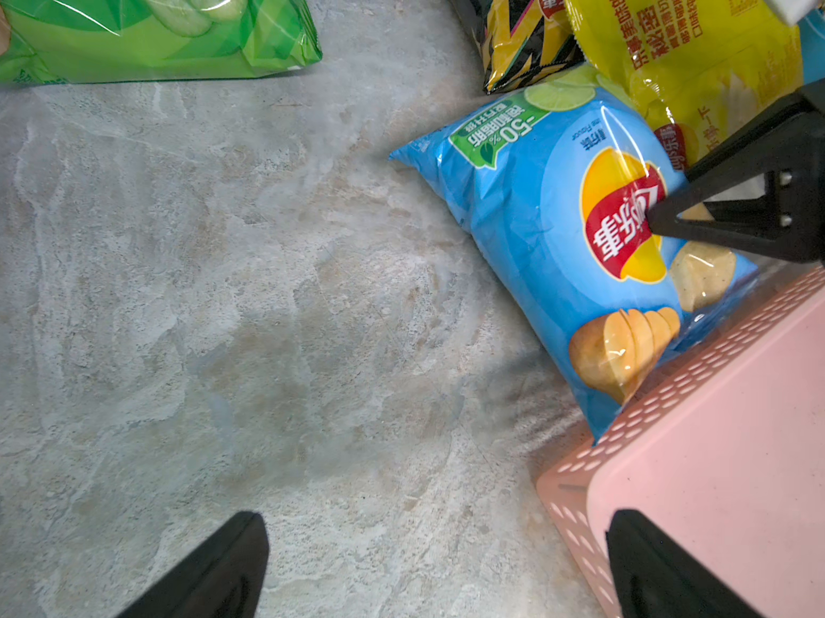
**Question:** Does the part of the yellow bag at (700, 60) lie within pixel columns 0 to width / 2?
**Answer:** No.

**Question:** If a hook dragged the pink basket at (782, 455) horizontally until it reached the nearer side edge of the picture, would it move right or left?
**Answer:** Right.

